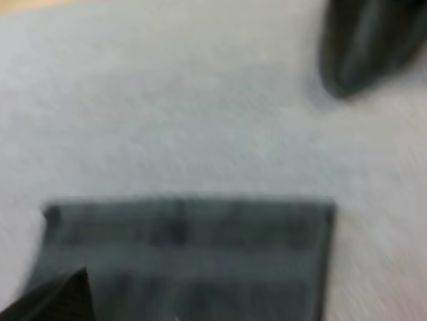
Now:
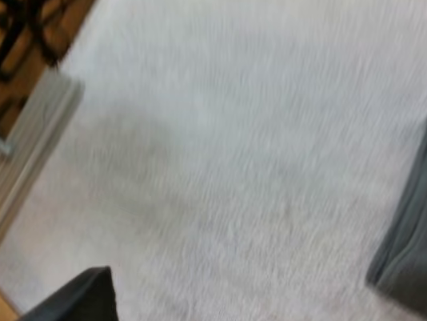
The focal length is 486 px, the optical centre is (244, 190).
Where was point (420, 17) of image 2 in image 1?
[147, 145]
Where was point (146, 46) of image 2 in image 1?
out of view
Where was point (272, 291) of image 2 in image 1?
out of view
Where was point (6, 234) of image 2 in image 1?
out of view
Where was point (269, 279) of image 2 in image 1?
out of view
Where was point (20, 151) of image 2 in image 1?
out of view
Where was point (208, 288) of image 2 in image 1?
out of view
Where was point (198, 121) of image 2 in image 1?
out of view
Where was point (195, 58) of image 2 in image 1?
out of view
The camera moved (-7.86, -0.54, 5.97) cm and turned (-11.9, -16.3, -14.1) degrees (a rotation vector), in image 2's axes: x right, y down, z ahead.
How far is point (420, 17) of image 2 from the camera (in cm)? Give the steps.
Match in image 1: (147, 145)
Lens distortion: small
Corrected for the turn = (147, 145) rotated by (11.9, 16.3, 14.1) degrees = (312, 35)
Parallax in x = 312 - 420 = -108 px
Pixels from centre = 312 - 244 = 68 px
Depth = (focal length * move right - pixels from centre * move ahead) / parallax = (486 * (-7.86) - 68 * 5.97) / (-108) = (-3819.96 - 405.96) / (-108) = -4225.92 / (-108) = 39.1 cm
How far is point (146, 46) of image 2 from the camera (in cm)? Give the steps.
Match in image 1: out of view, so can't triangulate
Depth ≈ 58.1 cm
